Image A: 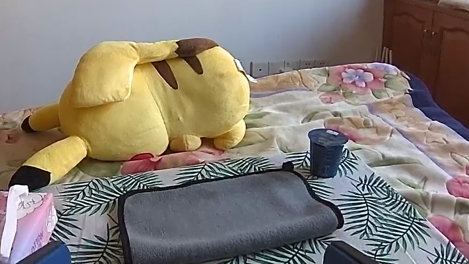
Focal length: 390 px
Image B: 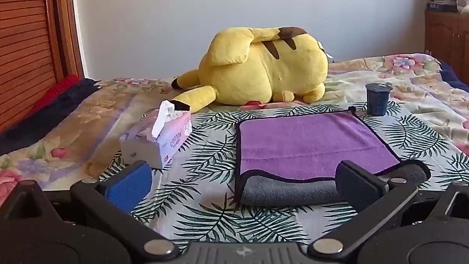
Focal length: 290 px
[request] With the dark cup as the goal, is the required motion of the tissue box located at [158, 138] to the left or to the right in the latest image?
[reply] Right.
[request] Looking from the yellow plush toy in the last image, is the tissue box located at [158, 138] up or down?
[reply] Down.
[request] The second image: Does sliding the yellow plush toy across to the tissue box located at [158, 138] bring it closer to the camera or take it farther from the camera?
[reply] Closer.
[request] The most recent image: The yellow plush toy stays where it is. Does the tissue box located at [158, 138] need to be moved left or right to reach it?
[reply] Right.
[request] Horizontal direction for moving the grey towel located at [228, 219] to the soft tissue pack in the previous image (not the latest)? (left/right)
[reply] Left.
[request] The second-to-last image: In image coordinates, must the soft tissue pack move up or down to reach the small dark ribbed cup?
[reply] Up.
